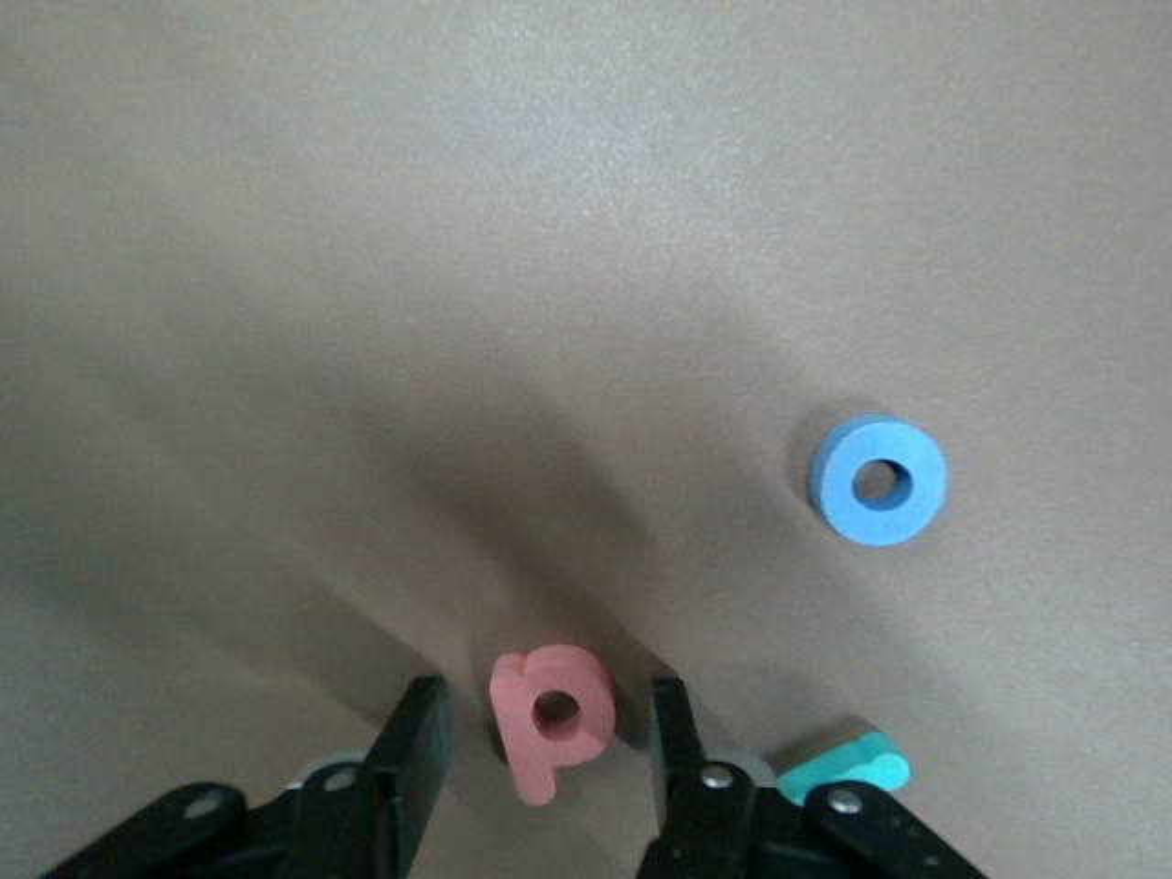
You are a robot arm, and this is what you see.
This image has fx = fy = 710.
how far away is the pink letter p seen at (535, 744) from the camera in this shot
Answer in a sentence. The z-distance from the camera to the pink letter p seen at (535, 744) is 0.151m.
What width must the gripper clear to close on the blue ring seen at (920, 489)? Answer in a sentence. The blue ring seen at (920, 489) measures 0.026m across.
